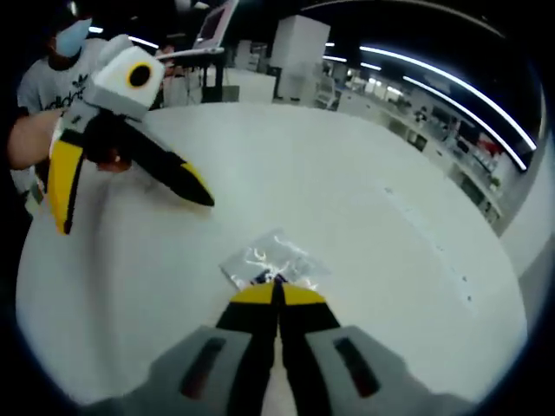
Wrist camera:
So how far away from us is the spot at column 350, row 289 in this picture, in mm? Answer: Close to 132 mm.
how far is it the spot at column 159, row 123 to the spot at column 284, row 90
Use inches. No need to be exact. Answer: Roughly 170 in.
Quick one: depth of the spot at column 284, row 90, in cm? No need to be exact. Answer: It's 375 cm away.
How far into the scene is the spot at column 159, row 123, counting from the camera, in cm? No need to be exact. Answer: I'd estimate 32 cm.
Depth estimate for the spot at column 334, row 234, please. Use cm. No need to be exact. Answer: Looks like 17 cm.
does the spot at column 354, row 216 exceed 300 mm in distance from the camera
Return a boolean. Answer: False
